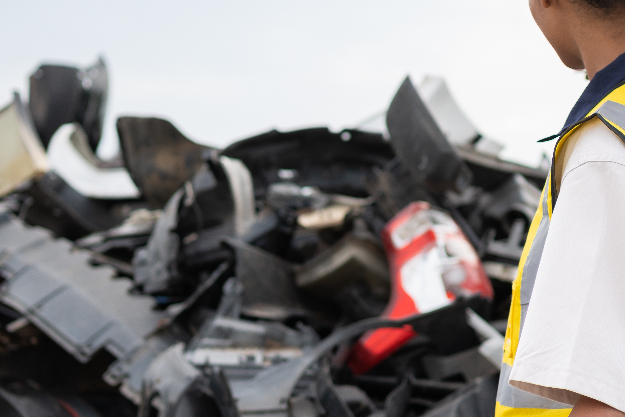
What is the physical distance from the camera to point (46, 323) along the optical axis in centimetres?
406

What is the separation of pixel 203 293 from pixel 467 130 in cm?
284

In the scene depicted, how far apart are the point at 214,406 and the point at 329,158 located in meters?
2.56

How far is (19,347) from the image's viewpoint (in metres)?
4.16

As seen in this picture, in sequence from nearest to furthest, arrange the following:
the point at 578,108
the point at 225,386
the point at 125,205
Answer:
the point at 578,108
the point at 225,386
the point at 125,205

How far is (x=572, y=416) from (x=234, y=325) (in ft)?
8.35

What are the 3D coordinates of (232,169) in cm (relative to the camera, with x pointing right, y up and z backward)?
(-41, 19, -471)

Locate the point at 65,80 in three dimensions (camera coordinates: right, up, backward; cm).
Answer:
(-183, 94, -693)

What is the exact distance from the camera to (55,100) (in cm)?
693

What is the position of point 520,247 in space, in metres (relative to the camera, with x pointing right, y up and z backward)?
(0.98, -0.19, -4.29)

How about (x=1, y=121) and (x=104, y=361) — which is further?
(x=1, y=121)

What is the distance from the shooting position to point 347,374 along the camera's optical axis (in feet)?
11.7

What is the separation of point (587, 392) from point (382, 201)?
318 cm

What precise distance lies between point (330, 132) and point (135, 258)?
4.36 feet

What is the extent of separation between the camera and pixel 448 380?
11.8 feet

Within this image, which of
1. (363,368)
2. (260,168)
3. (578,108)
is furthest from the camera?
(260,168)

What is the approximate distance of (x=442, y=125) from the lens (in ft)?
20.6

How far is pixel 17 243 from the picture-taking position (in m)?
4.56

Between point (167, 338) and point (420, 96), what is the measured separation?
1.63 metres

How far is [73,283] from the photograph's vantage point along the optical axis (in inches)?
169

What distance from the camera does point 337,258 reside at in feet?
13.5

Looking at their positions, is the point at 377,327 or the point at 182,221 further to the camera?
the point at 182,221

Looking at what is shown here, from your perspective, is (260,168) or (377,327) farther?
(260,168)
